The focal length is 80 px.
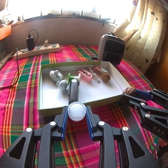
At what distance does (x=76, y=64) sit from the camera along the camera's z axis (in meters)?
0.246

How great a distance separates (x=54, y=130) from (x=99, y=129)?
46mm

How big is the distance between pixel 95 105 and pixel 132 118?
0.120 metres

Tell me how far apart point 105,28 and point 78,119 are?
2.101 feet

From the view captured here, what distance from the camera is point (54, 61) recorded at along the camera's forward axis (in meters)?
0.294

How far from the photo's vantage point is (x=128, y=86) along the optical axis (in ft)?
0.696

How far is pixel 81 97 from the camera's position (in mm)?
191

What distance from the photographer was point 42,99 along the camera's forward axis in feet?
0.544

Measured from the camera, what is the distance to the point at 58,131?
67 millimetres

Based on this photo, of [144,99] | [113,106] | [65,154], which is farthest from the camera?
[113,106]

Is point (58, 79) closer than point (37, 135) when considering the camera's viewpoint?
No

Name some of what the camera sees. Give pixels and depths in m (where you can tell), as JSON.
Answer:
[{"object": "curtain", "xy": [144, 32]}, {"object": "black box", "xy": [73, 92], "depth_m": 0.166}, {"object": "black charger", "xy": [30, 43], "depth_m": 0.291}, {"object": "white lid", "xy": [77, 112], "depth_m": 0.109}, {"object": "grey fan heater", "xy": [111, 50], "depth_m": 0.291}]

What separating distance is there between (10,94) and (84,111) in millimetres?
212

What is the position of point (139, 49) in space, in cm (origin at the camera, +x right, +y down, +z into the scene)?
(54.7, -33.8, 57.4)

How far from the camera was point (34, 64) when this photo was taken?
0.859 ft

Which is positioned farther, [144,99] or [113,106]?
[113,106]

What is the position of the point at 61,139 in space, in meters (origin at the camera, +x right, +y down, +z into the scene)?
(-0.021, 0.054, 0.060)

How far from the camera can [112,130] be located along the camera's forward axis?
69 mm
